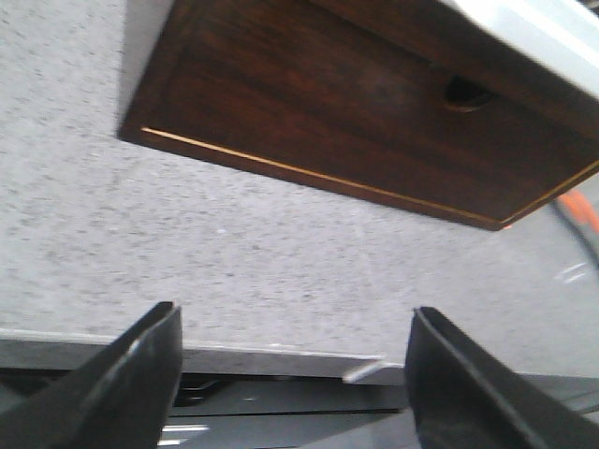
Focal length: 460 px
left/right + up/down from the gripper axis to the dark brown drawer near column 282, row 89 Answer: left 0.3in / up 1.7in
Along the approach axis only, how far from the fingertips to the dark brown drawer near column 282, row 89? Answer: 6.0in
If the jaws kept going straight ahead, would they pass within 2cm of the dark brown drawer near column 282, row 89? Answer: no
